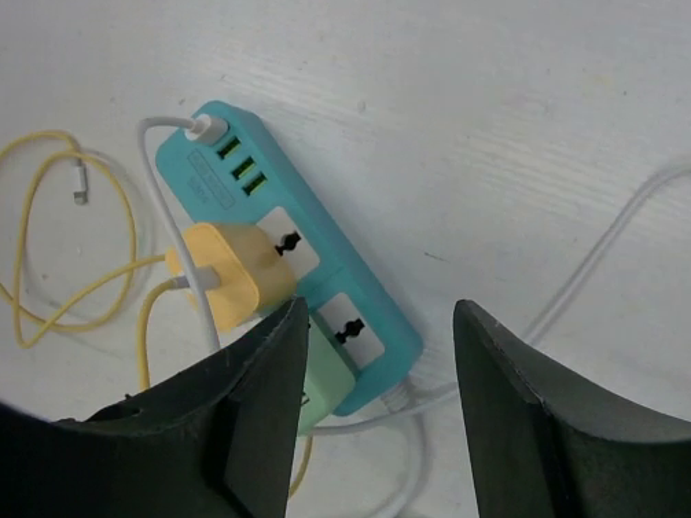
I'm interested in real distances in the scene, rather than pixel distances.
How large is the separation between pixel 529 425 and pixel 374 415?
21.2 centimetres

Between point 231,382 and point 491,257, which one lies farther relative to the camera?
point 491,257

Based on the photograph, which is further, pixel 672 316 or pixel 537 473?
pixel 672 316

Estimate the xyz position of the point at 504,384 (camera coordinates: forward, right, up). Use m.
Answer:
(0.087, 0.026, -0.020)

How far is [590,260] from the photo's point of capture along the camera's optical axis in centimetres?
23.8

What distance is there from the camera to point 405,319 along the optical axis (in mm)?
263

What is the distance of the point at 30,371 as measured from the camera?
0.336 metres

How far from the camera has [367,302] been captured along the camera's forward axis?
24.2 centimetres

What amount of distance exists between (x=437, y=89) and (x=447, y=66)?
0.012 meters

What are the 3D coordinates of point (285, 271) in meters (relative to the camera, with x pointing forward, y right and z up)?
(0.244, -0.027, -0.005)

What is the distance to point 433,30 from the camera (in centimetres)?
25.4

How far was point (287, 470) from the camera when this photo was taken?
0.125m

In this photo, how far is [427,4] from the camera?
0.254 metres

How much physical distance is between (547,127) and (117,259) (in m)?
0.241

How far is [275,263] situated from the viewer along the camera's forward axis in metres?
0.241

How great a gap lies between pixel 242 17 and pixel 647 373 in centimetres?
26.5

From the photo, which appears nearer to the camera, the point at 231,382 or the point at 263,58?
the point at 231,382

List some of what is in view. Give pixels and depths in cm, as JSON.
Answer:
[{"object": "yellow plug", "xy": [230, 275], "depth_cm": 21.4}, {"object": "green plug", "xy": [326, 388], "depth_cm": 20.8}]
